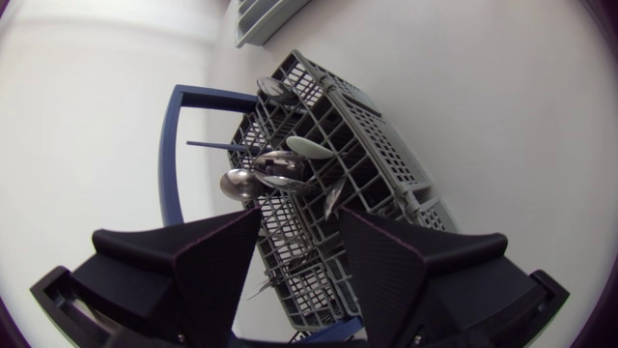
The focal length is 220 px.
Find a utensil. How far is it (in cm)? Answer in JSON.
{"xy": [241, 187], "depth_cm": 17.9}
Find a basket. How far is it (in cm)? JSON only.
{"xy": [333, 117], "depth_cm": 15.3}
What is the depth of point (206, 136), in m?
0.644
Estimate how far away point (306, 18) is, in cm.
35.0
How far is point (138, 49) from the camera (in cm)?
54.2
